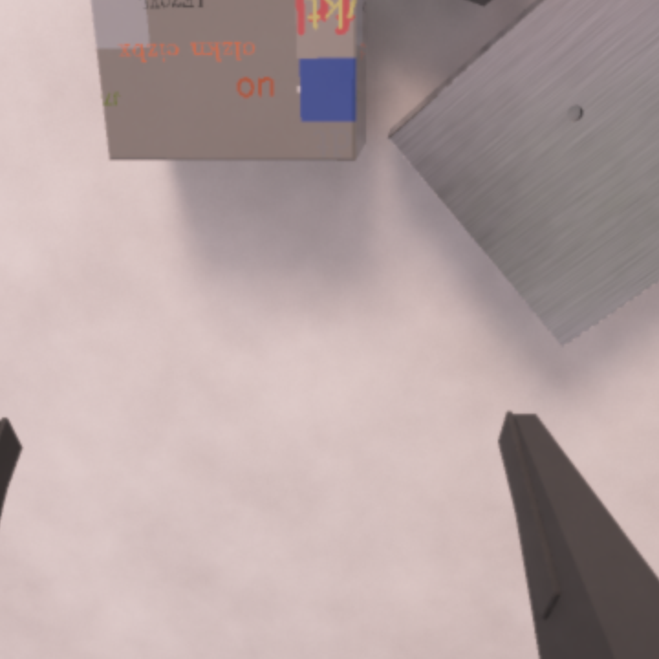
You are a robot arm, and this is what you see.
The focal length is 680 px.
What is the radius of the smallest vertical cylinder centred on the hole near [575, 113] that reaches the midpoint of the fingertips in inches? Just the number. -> 3
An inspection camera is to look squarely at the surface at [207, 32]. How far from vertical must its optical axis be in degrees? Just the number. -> 0
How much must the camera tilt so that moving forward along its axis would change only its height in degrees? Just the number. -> 22
